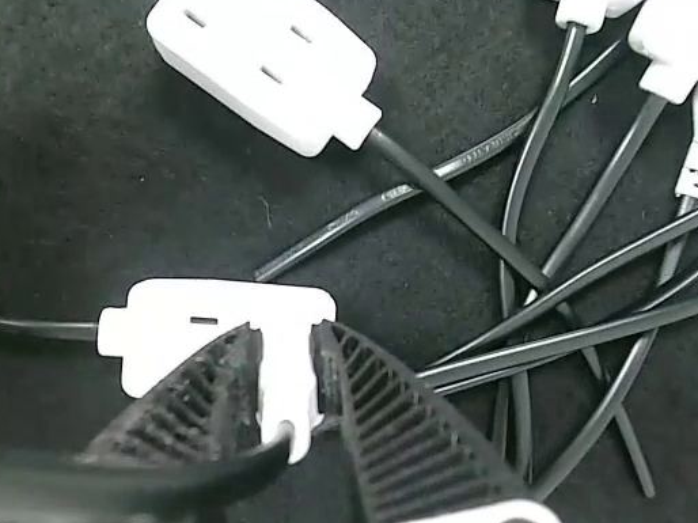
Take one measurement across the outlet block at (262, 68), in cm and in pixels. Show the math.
True span ≈ 3.2 cm
Endpoints: (232, 110), (313, 0)
Span in the image = sqrt((313 - 232)^2 + (110 - 0)^2) = 137 px
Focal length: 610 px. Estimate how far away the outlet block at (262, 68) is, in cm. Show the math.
Depth = focal length * true span / span in the image = 610 * 3.2 / 137 = 14.2 cm
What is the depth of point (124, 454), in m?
0.09
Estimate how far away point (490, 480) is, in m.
0.09
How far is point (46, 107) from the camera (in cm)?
16.1
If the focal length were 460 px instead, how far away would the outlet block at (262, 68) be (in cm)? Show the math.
Depth = focal length * true span / span in the image = 460 * 3.2 / 137 = 10.7 cm
